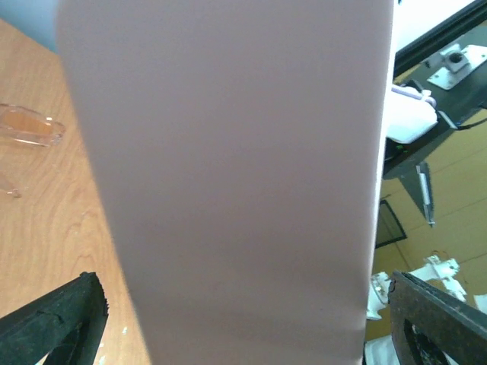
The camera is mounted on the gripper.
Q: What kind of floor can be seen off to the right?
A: A tan tiled floor
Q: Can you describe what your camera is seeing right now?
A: A large, plain greyish-pink object fills the middle of the view between your dark gripper fingers, with a wooden surface to the left and a tiled floor to the right.
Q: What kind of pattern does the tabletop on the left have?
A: It has a light brown wood-grain pattern.
Q: Which of the two, the point at (31, 128) or the point at (228, 183), is closer to the fingers of the gripper? Answer in a sentence.
A: The answer is the point at (228, 183).
